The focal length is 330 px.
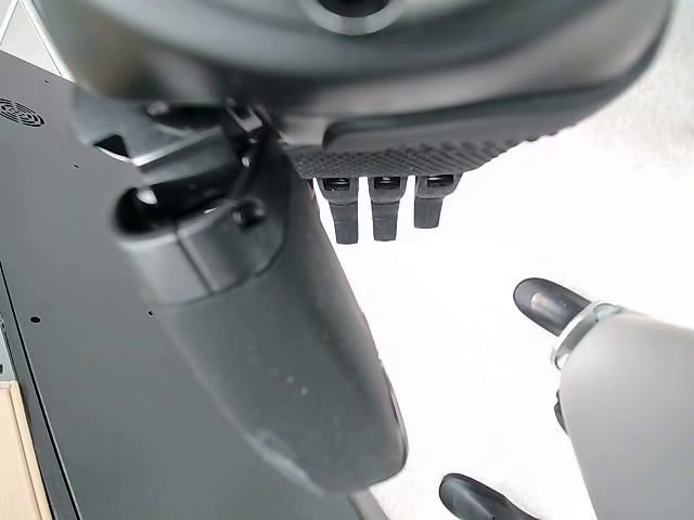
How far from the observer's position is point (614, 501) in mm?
151

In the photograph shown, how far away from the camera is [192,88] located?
48mm

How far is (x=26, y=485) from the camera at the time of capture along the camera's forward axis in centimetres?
33.1

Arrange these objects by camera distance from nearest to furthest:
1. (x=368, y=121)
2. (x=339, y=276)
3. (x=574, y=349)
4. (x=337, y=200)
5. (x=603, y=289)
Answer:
(x=368, y=121)
(x=339, y=276)
(x=337, y=200)
(x=574, y=349)
(x=603, y=289)

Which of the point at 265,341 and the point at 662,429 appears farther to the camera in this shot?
the point at 662,429

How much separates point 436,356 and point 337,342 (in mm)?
520

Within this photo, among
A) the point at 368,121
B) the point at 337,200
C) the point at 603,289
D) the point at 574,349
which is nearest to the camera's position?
the point at 368,121

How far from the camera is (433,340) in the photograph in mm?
559

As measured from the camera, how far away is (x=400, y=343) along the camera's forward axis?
0.586 meters

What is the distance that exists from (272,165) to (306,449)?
7.1 centimetres

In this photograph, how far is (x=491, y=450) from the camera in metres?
0.502

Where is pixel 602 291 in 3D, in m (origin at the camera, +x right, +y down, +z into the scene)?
(0.363, 0.032, 0.453)

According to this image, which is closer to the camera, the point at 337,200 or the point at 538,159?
the point at 337,200

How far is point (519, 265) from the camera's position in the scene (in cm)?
50.5

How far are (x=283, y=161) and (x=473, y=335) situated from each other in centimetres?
53.2

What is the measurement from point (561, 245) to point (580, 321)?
23.1 centimetres

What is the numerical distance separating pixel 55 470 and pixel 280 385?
0.463 meters

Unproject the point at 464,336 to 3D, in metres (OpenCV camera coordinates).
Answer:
(0.199, 0.110, 0.535)

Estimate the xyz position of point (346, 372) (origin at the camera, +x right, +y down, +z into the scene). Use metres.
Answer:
(0.001, 0.025, 0.080)

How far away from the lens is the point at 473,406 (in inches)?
20.47

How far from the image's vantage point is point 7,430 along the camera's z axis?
0.353 metres

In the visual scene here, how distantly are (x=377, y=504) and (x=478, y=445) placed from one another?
21.9 cm

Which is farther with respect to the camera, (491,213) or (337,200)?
(491,213)
